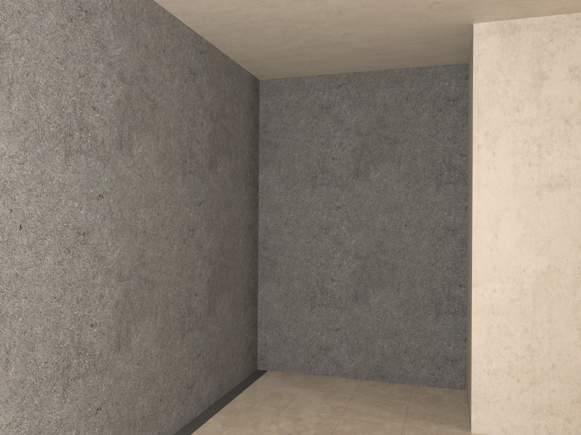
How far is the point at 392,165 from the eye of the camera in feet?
13.1

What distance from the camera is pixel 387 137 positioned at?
13.2ft

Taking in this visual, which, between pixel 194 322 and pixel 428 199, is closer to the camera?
pixel 194 322

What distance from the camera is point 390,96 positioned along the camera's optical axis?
4.01 metres

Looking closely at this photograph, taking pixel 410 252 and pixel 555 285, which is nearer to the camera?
pixel 555 285

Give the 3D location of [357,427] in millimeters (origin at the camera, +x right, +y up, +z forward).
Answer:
(413, -1307, 3120)

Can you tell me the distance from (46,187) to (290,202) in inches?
95.2

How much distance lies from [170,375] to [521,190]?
2.35 metres

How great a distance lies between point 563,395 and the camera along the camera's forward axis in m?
2.91

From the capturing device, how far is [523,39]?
118 inches

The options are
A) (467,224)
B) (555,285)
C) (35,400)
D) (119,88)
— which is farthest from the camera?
(467,224)

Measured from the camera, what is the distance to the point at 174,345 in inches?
119

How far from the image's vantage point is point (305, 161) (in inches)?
166

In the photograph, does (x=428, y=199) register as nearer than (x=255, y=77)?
Yes

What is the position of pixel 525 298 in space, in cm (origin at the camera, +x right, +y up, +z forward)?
(139, -48, 297)

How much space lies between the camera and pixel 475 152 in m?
3.07

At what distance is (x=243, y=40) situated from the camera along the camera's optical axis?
11.1 feet

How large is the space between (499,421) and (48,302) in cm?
258

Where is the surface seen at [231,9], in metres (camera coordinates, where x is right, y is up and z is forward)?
(-0.34, 1.20, 2.89)

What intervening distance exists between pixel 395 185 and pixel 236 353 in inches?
71.5

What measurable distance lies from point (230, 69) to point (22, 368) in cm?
256

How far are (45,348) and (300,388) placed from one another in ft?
7.31

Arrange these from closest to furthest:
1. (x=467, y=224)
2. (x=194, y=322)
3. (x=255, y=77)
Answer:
(x=194, y=322)
(x=467, y=224)
(x=255, y=77)
